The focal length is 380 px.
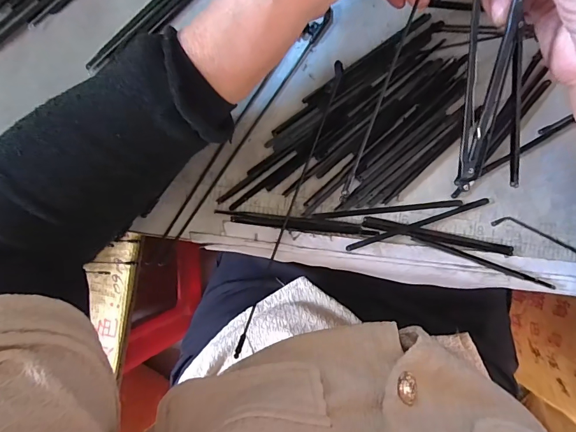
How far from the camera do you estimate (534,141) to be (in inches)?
10.11

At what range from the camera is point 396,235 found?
0.257 metres

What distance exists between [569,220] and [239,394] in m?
0.241

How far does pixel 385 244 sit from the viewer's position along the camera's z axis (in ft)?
0.838

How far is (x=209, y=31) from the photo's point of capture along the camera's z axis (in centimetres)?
17.4

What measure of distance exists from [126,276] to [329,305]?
0.279 meters

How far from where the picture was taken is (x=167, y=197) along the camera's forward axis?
0.263 m

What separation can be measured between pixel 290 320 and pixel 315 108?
192 millimetres

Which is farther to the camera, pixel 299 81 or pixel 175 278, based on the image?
pixel 175 278

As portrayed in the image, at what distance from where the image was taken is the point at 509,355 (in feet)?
1.394

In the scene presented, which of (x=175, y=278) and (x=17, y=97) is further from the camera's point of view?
(x=175, y=278)

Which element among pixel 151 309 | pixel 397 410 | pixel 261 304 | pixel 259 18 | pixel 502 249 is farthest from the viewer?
pixel 151 309

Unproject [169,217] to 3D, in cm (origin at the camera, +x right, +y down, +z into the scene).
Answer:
(-8.2, 0.1, 26.3)

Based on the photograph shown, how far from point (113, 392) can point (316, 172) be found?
0.172 m

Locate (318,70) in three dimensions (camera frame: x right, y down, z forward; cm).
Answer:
(2.1, -9.9, 26.1)

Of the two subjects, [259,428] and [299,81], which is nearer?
[259,428]

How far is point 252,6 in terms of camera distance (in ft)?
0.552

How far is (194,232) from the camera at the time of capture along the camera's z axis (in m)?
0.264

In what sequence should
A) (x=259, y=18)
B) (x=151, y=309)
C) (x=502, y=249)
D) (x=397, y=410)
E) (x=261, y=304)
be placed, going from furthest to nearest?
1. (x=151, y=309)
2. (x=261, y=304)
3. (x=502, y=249)
4. (x=397, y=410)
5. (x=259, y=18)

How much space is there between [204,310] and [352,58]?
0.985 ft

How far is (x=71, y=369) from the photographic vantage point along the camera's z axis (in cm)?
16.2

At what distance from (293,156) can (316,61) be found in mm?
66

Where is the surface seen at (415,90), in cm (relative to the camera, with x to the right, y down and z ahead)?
(8.5, -8.5, 25.7)
